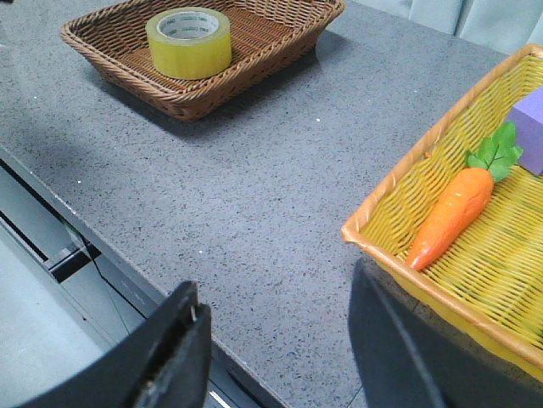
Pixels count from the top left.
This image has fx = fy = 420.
- Reading the camera's view from left to right, is the gripper reached after the toy carrot?
- No.
- Is the toy carrot lost if only the right half of the frame is kept?
- No.
- Of two statements, 'the yellow basket at (x=484, y=286) is left of the centre' and 'the yellow basket at (x=484, y=286) is right of the centre', which is false, the first or the second?
- The first.
